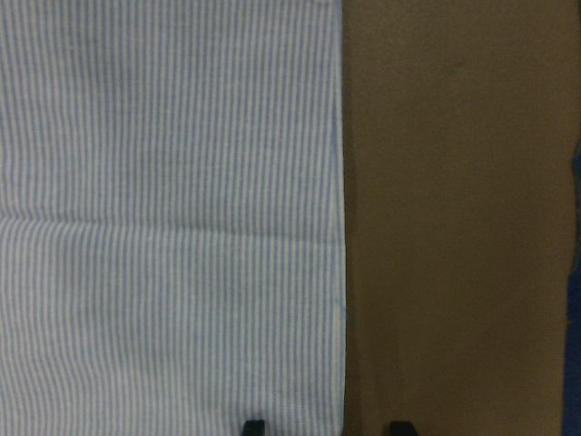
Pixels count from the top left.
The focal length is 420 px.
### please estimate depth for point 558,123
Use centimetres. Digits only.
14.2

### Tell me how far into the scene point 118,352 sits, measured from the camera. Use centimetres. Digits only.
14.7

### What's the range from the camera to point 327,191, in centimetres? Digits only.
14.3

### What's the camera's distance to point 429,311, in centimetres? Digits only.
14.7

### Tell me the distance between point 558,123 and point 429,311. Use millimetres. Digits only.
77

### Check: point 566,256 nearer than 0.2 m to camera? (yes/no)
yes

